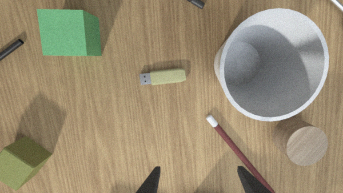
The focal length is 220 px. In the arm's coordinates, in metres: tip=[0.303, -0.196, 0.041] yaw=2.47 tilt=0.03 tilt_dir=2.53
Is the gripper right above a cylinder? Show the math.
Cylinder: pixel (300, 141)
Where the gripper would land: (190, 123)
Gap right in the picture ≈ 0.114 m
Gap up in the picture ≈ -0.010 m
Picture right, in the arm's axes = (cos(yaw), sin(yaw)) = (cos(2.47), sin(2.47)) = (-0.783, 0.622)
Picture up, in the arm's axes = (-sin(yaw), cos(yaw)) = (-0.622, -0.783)
Move = gap right * picture right + gap up * picture up = 0.114 * (-0.783, 0.622) + (-0.010) * (-0.622, -0.783) = (-0.083, 0.079) m
Goal = tip + move = (0.303, -0.196) + (-0.083, 0.079) = (0.220, -0.117) m
Distance to move = sqrt((-0.083)^2 + 0.079^2) = 0.115 m
Lined up (within 0.02 m)? 0.115 >= 0.02, so no
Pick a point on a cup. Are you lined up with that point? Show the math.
Cup: pixel (272, 64)
Where the gripper would land: (190, 123)
Gap right in the picture ≈ 0.080 m
Gap up in the picture ≈ 0.068 m
Picture right, in the arm's axes = (cos(yaw), sin(yaw)) = (cos(2.47), sin(2.47)) = (-0.783, 0.622)
Picture up, in the arm's axes = (-sin(yaw), cos(yaw)) = (-0.622, -0.783)
Move = gap right * picture right + gap up * picture up = 0.080 * (-0.783, 0.622) + 0.068 * (-0.622, -0.783) = (-0.105, -0.003) m
Goal = tip + move = (0.303, -0.196) + (-0.105, -0.003) = (0.198, -0.199) m
Distance to move = sqrt((-0.105)^2 + (-0.003)^2) = 0.105 m
Lined up (within 0.02 m)? 0.105 >= 0.02, so no
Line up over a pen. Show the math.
Pen: pixel (238, 152)
Where the gripper would land: (190, 123)
Gap right in the picture ≈ 0.057 m
Gap up in the picture ≈ -0.035 m
Picture right, in the arm's axes = (cos(yaw), sin(yaw)) = (cos(2.47), sin(2.47)) = (-0.783, 0.622)
Picture up, in the arm's axes = (-sin(yaw), cos(yaw)) = (-0.622, -0.783)
Move = gap right * picture right + gap up * picture up = 0.057 * (-0.783, 0.622) + (-0.035) * (-0.622, -0.783) = (-0.023, 0.063) m
Goal = tip + move = (0.303, -0.196) + (-0.023, 0.063) = (0.280, -0.133) m
Distance to move = sqrt((-0.023)^2 + 0.063^2) = 0.067 m
Lined up before the move (within 0.02 m)? 0.067 >= 0.02, so no
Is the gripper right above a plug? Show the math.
Plug: pixel (163, 76)
Where the gripper would land: (190, 123)
Gap right in the picture ≈ -0.031 m
Gap up in the picture ≈ 0.055 m
Picture right, in the arm's axes = (cos(yaw), sin(yaw)) = (cos(2.47), sin(2.47)) = (-0.783, 0.622)
Picture up, in the arm's axes = (-sin(yaw), cos(yaw)) = (-0.622, -0.783)
Move = gap right * picture right + gap up * picture up = -0.031 * (-0.783, 0.622) + 0.055 * (-0.622, -0.783) = (-0.010, -0.062) m
Goal = tip + move = (0.303, -0.196) + (-0.010, -0.062) = (0.293, -0.258) m
Distance to move = sqrt((-0.010)^2 + (-0.062)^2) = 0.063 m
Lined up (within 0.02 m)? 0.063 >= 0.02, so no
